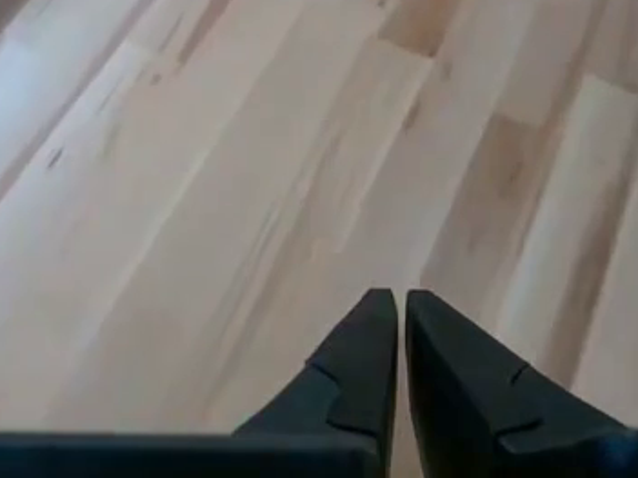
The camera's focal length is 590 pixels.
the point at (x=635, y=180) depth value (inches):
12.6
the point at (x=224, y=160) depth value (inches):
13.0
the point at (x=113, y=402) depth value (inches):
11.3
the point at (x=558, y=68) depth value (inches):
13.7
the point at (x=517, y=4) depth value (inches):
14.4
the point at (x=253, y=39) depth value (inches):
14.2
